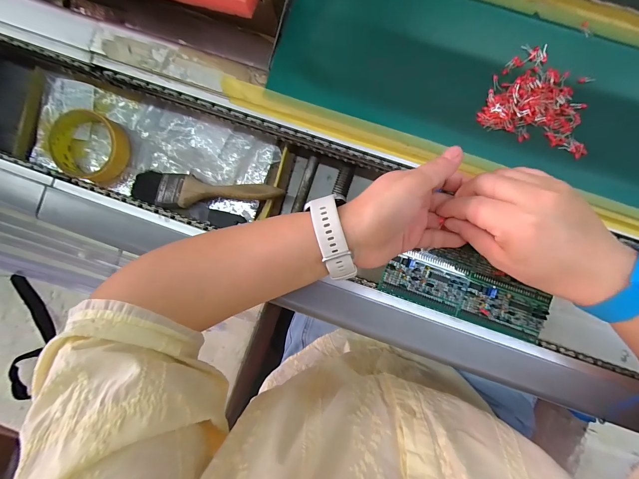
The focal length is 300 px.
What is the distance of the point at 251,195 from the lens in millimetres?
367

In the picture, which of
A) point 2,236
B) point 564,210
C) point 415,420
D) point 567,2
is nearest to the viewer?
point 564,210

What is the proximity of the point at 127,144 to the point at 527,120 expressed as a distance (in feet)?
1.573

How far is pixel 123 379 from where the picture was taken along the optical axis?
0.625ft

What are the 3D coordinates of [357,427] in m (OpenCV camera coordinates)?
(0.031, 0.154, 0.246)

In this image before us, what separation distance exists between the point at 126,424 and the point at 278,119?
0.281 meters

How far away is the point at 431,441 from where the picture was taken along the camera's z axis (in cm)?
23.6

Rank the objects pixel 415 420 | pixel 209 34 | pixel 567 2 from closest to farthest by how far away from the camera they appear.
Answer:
pixel 415 420 < pixel 567 2 < pixel 209 34

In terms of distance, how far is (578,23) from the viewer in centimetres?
29.8

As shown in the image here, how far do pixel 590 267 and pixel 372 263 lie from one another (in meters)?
0.142

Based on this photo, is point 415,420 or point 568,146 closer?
point 415,420

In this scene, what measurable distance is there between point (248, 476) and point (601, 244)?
0.901 feet

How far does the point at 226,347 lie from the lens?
0.538 metres

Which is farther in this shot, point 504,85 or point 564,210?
point 504,85

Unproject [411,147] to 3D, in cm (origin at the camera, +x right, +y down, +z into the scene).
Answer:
(9.0, -9.0, 29.6)

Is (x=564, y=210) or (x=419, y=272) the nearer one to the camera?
(x=564, y=210)

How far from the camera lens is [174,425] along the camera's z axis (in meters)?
0.190

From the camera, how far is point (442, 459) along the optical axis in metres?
0.227

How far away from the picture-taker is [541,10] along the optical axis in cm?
30.1

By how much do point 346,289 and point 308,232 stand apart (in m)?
0.099

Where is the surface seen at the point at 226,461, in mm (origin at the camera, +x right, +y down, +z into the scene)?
(-62, 148, 200)

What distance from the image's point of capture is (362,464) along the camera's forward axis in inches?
8.47

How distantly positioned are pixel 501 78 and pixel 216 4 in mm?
285
